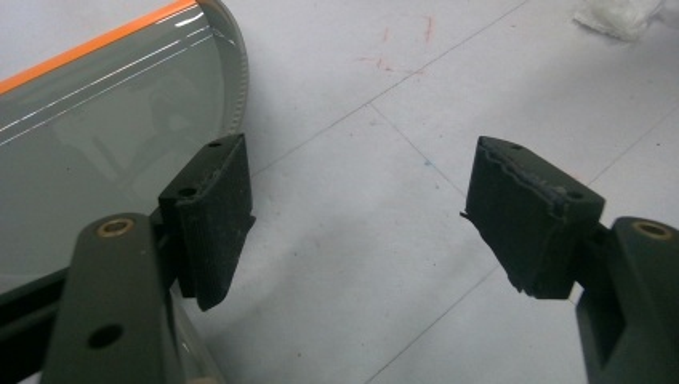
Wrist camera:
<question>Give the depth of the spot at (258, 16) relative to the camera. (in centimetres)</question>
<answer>about 19.5 centimetres</answer>
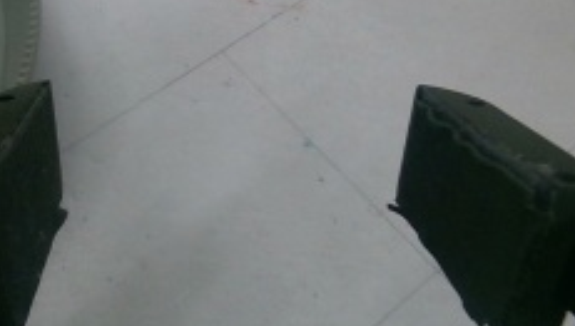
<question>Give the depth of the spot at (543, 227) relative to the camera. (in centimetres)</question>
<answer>about 8.0 centimetres</answer>
